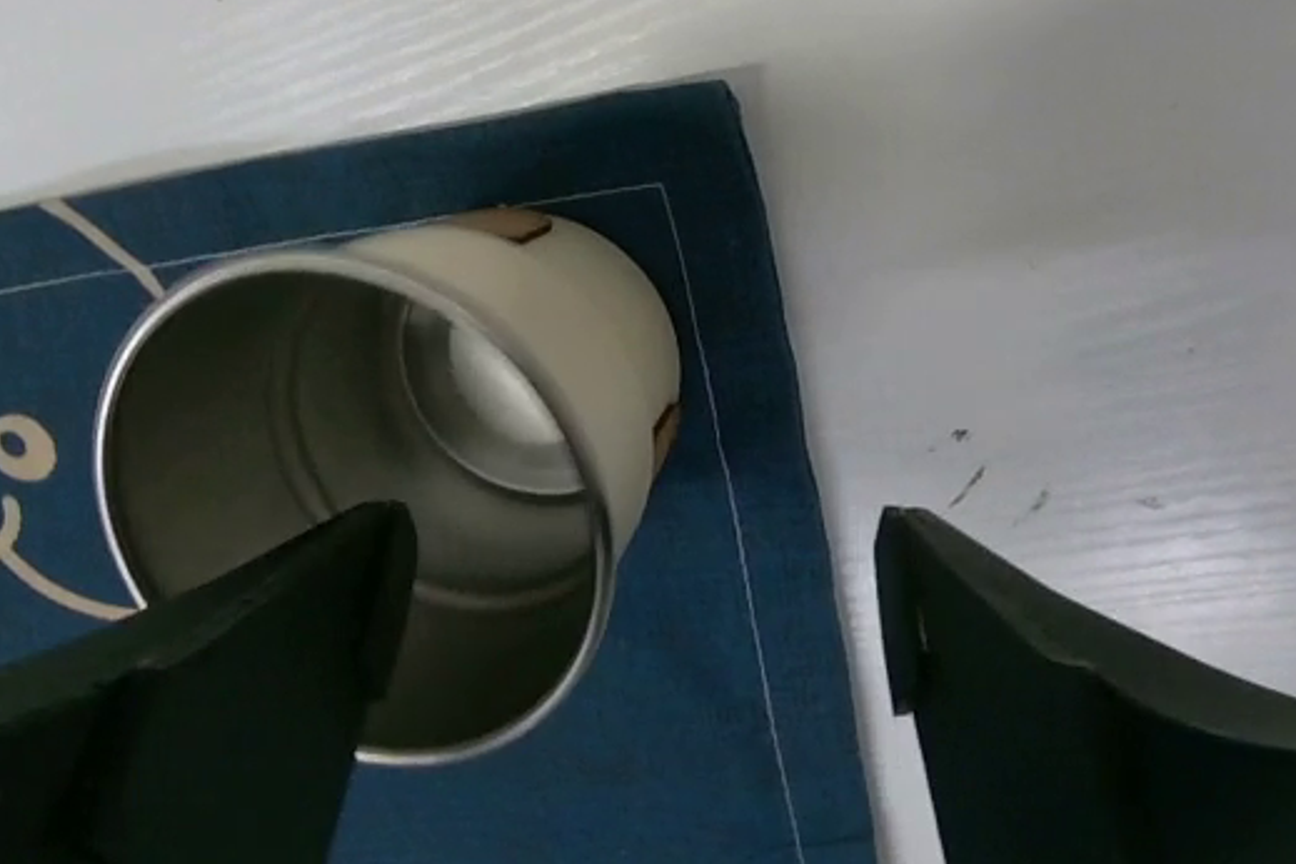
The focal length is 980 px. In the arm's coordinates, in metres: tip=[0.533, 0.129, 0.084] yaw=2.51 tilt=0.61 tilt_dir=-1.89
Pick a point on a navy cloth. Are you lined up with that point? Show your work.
Navy cloth: at (665, 847)
Where the gripper would land if lowered vertically: (640, 528)
Error right in the image ~ -0.012 m (measured parallel to the ground, though from here the point appears right of the landing spot)
Error up in the image ~ -0.116 m
Image right, in the arm's axes = (cos(yaw), sin(yaw)) = (cos(2.51), sin(2.51)) = (-0.807, 0.590)
Image up, in the arm's axes = (-sin(yaw), cos(yaw)) = (-0.590, -0.807)
Move = error right * image right + error up * image up = -0.012 * (-0.807, 0.590) + (-0.116) * (-0.590, -0.807) = (0.078, 0.087) m
Goal = tip + move = (0.533, 0.129) + (0.078, 0.087) = (0.611, 0.216) m
Length of the move = sqrt(0.078**2 + 0.087**2) = 0.117 m
Lined up (within 0.02 m)? 0.117 >= 0.02, so no
